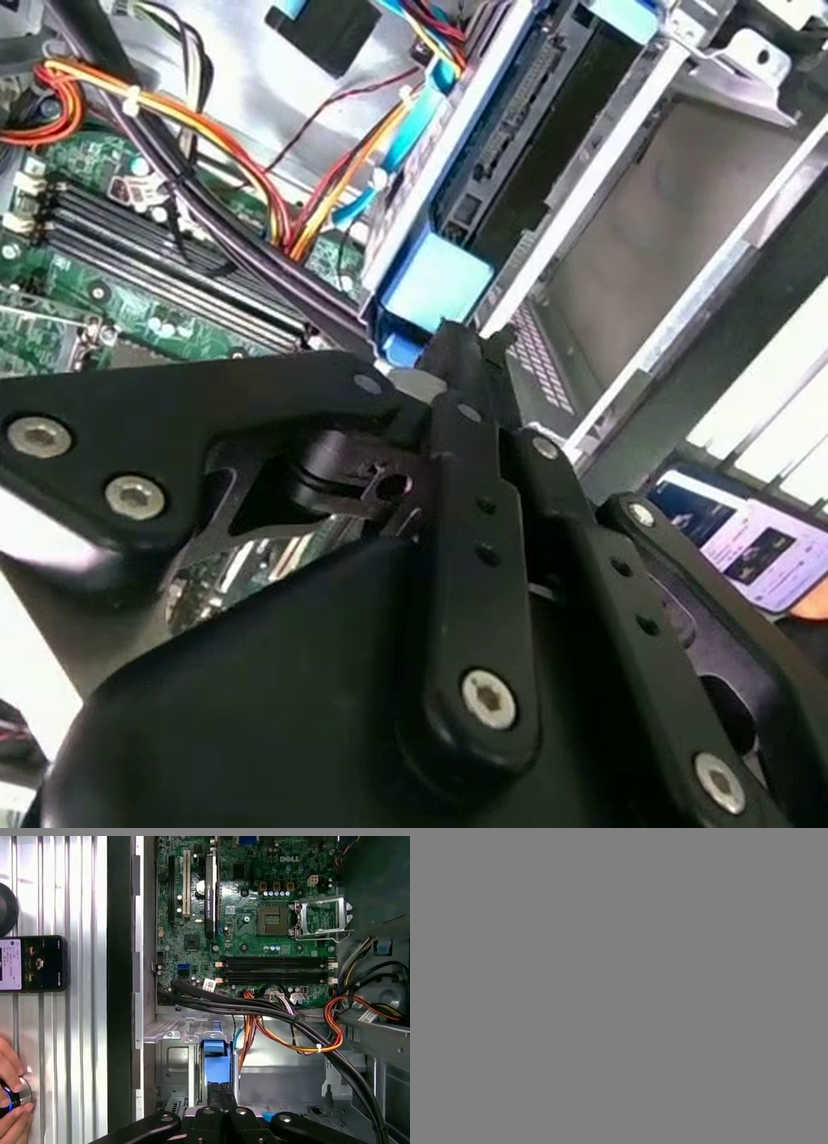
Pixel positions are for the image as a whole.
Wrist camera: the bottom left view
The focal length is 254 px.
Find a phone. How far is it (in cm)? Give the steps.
Location: (32, 964)
Edge pixels: (34, 935), (34, 992)
Span in pixels = 992 − 935 = 57 px
Physical span ≈ 8.0 cm
Depth = focal length × physical span / span in pixels = 254 × 8.0 / 57 = 35.6 cm
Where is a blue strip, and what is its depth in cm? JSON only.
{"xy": [214, 1060], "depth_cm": 20.8}
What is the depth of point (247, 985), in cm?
34.3
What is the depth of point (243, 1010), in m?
0.28
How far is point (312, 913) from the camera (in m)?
0.34
